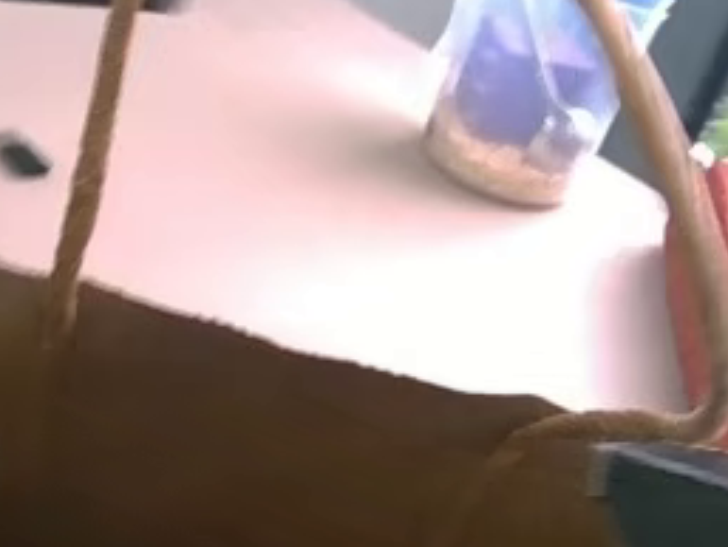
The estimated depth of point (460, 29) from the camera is 59 centimetres.
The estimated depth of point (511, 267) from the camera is 54 centimetres.
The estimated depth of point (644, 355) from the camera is 51 centimetres.
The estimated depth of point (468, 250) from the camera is 54 centimetres.
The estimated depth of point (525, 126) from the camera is 59 centimetres.
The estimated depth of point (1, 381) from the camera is 19 centimetres.
